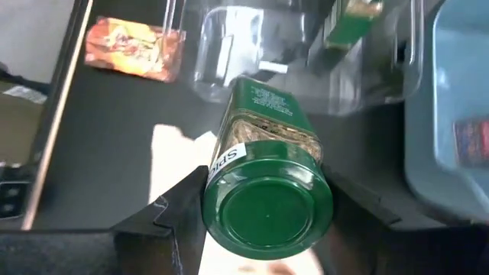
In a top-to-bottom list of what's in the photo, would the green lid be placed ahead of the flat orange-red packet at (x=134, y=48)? No.
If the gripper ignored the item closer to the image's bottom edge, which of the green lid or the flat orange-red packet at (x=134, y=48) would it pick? The flat orange-red packet.
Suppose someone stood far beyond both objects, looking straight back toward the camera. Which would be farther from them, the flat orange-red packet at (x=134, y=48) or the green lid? The green lid.
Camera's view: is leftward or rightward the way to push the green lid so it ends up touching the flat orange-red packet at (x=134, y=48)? Leftward.
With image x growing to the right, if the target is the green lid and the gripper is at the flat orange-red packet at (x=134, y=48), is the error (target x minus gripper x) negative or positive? Positive.
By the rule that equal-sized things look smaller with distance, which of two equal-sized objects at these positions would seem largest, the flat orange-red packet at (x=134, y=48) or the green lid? The green lid.
